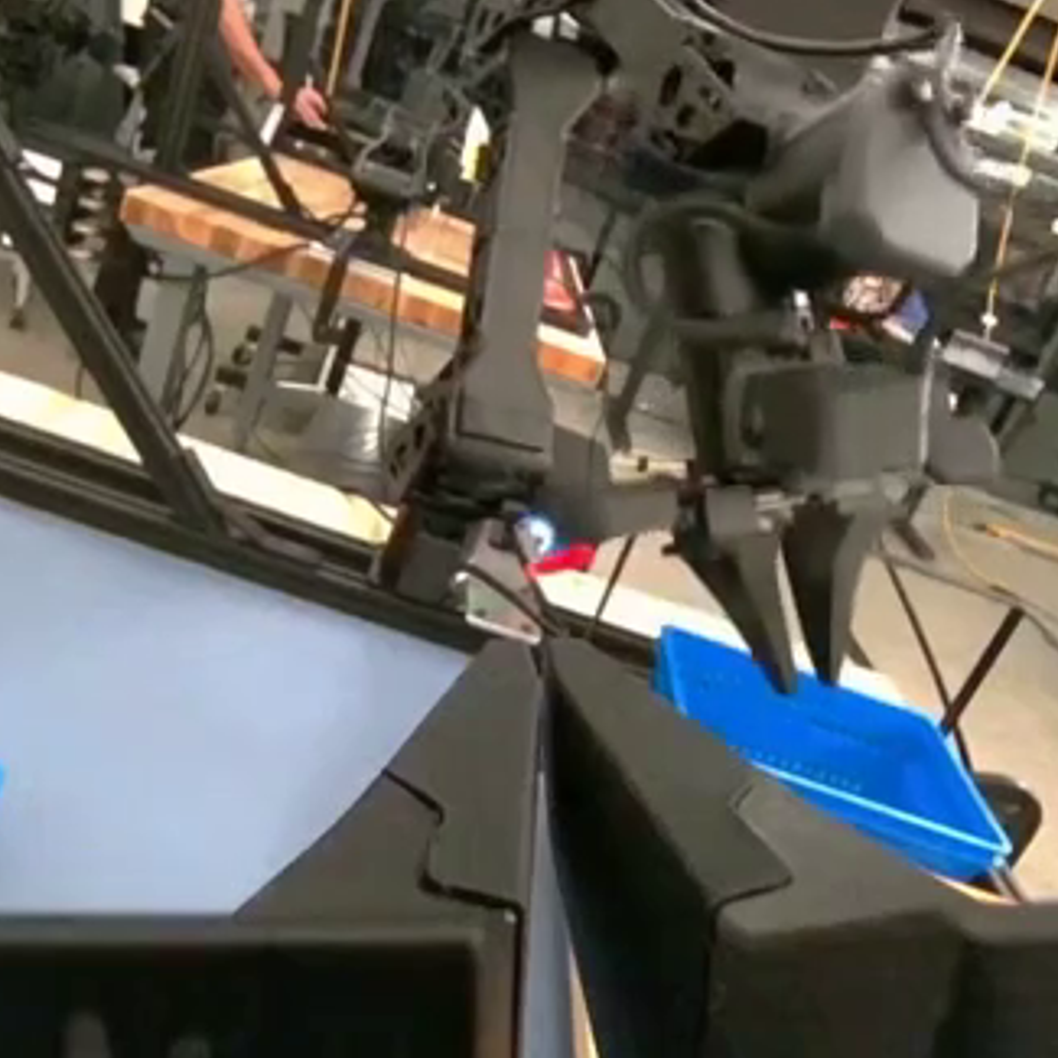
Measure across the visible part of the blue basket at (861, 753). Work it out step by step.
True size: about 17.5 cm
Edge pixels: (660, 643), (1003, 836)
Apparent size = sqrt((1003 - 660)^2 + (836 - 643)^2) = 394 px
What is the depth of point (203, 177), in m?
1.80
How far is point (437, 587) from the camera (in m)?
0.67
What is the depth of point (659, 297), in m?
0.46
